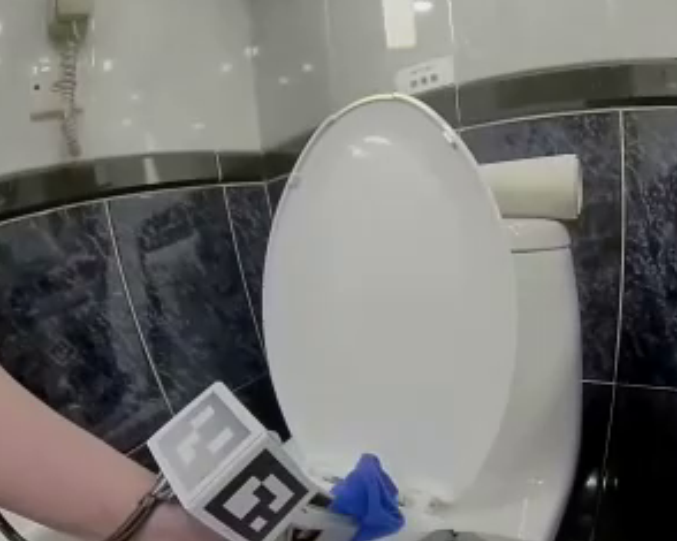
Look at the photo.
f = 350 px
What distance is the surface at 277,311 from the camera at? I need it in cm. No need to be exact.

That's 49 cm.

depth from camera for the surface at 507,282
I need it in cm. No need to be exact.

It's about 27 cm away.

For my depth test, please say which of the surface at 148,408 and the surface at 185,192 is the farther object.

The surface at 185,192 is deeper.

Tell me the distance from the viewpoint to the surface at 146,339. I need it in cm. No need to be exact.

That's 62 cm.

The surface at 302,424 is how far from the camera? I need it in cm. No need to be exact.

I'd estimate 46 cm.

What's the distance from my viewpoint to the surface at 438,318? I need it in cm. No need to be exact.

The depth is 32 cm.

how far apart the surface at 185,192 and the surface at 146,339
I need it in cm. No need to be exact.

My estimate is 27 cm.

